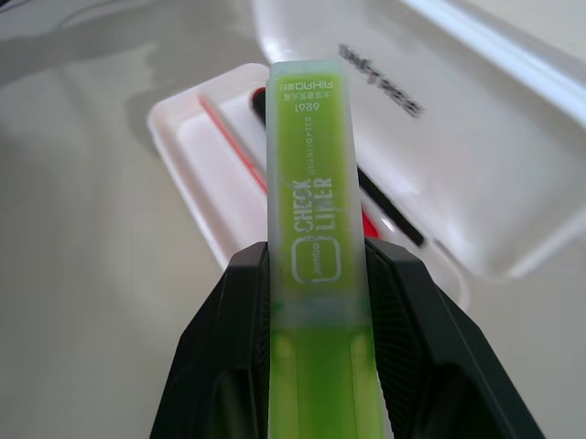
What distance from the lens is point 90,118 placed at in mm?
248

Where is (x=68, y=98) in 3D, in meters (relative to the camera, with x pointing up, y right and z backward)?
(0.089, -0.162, -0.261)

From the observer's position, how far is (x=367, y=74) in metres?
0.184

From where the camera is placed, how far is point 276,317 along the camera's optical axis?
84mm

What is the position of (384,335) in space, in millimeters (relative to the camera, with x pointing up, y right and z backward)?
(-24, 20, -74)

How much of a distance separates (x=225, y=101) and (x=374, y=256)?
0.611ft

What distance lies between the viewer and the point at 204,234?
0.197 meters

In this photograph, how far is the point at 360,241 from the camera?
0.090 meters

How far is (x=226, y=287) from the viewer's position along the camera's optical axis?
0.235 feet

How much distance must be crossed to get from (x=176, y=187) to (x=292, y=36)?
4.55 inches

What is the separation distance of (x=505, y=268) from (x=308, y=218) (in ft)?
0.389

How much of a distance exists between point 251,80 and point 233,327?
0.208 meters

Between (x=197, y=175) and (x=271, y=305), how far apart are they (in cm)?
14.8

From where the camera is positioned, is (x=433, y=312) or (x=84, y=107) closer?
(x=433, y=312)

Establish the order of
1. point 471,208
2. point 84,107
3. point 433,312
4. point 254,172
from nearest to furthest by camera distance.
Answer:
point 433,312 → point 471,208 → point 254,172 → point 84,107

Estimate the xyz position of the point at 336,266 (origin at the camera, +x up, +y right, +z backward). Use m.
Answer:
(-0.011, 0.011, -0.087)

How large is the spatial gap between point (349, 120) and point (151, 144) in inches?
6.49

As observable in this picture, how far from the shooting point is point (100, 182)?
220mm

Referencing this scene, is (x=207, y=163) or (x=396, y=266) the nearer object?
(x=396, y=266)

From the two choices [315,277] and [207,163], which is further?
[207,163]

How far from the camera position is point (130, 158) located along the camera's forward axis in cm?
22.7

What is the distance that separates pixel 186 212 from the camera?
0.673 ft

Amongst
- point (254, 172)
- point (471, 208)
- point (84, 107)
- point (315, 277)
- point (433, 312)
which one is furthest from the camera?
point (84, 107)
